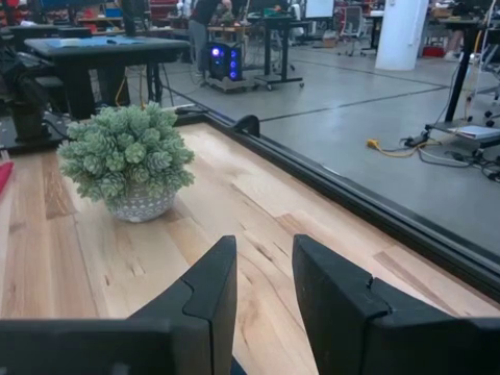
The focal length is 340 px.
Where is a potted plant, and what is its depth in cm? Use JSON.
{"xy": [125, 154], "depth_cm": 35.3}
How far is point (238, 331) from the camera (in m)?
0.284
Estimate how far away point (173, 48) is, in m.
1.190
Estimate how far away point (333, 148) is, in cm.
268.4
